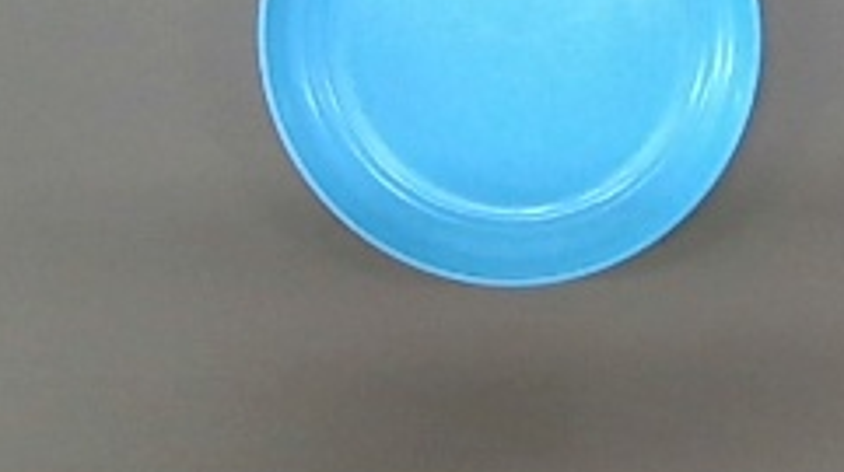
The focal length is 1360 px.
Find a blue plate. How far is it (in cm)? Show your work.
Location: (509, 29)
Opposite edges: (260, 36), (758, 36)
Size in pixels = 758 - 260 = 498 px
Physical size ≈ 19.7 cm
Depth = focal length * physical size / size in pixels = 1360 * 19.7 / 498 = 53.8 cm
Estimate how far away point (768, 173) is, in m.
0.573
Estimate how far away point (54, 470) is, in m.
0.592
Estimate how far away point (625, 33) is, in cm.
55.4
